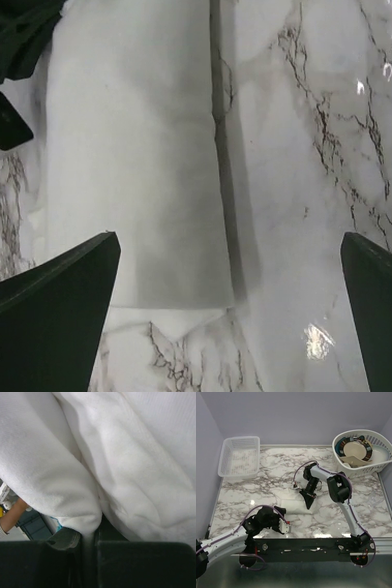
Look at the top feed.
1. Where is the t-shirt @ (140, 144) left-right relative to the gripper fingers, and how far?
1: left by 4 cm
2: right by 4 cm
1: left by 4 cm
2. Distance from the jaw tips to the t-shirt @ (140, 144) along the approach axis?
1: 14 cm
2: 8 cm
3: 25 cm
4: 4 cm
4: 4 cm
